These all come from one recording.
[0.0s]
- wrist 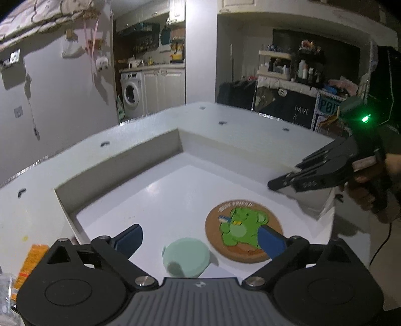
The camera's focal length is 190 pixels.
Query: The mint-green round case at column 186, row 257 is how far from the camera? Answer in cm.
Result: 18.2 centimeters.
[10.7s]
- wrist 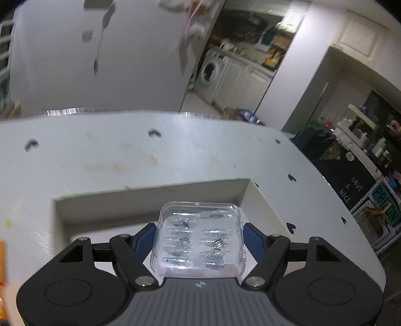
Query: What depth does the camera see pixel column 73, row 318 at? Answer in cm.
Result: 3.4 centimeters.
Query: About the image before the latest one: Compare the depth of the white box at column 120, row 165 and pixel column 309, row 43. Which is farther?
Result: Pixel column 309, row 43.
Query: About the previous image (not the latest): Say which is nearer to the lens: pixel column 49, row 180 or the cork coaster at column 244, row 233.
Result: The cork coaster at column 244, row 233.
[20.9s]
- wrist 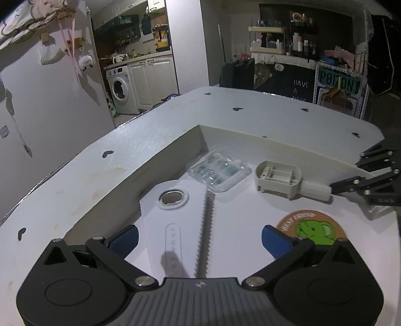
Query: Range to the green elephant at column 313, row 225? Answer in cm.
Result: 18.4 centimeters.
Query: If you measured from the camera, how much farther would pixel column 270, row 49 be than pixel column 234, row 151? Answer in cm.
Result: 94.0 centimeters.
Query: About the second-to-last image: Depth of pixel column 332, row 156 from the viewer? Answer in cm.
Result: 136.4 centimeters.
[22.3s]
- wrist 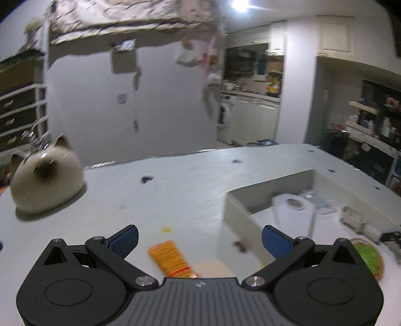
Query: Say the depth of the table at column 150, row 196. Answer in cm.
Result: 35.2 centimeters.
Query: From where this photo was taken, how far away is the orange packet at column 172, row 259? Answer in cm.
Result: 21.4 centimeters.
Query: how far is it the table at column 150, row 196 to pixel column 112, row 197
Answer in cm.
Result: 7.8 centimeters.
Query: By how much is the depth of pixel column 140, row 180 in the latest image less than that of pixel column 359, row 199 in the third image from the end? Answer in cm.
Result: 71.2 centimeters.
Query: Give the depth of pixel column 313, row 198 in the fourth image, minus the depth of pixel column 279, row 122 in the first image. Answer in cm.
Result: -24.5 centimeters.
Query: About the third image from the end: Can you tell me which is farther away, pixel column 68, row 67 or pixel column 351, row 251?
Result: Pixel column 68, row 67.
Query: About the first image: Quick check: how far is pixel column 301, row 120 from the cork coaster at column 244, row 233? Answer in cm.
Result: 161.5 centimeters.
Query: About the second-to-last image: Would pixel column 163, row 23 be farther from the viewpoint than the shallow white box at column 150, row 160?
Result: Yes.
